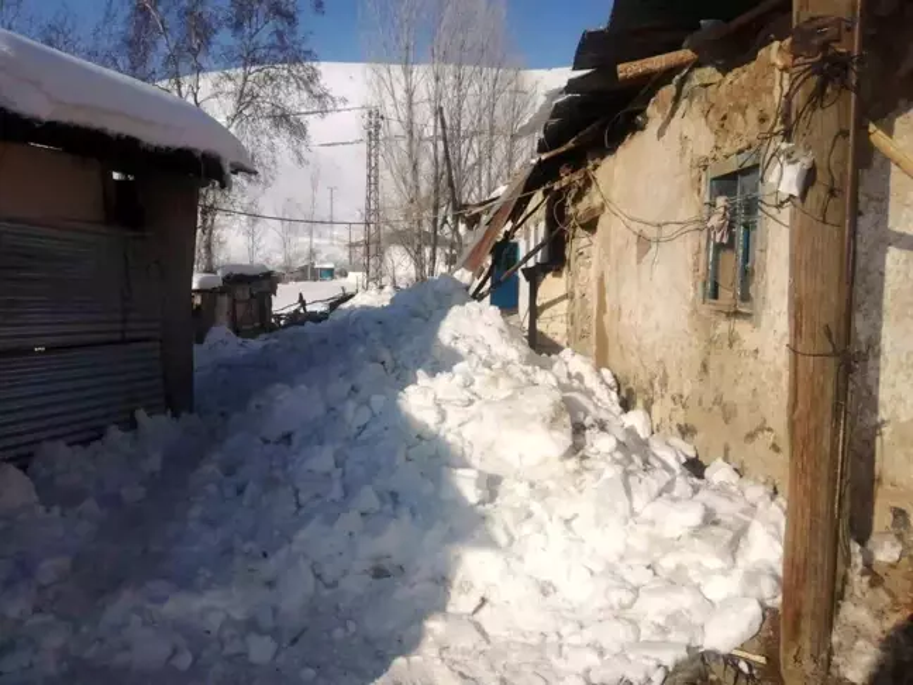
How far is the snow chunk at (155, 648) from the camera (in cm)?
308.4
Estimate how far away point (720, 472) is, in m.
4.35
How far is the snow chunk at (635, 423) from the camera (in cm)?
547.7
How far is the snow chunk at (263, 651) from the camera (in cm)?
317.4
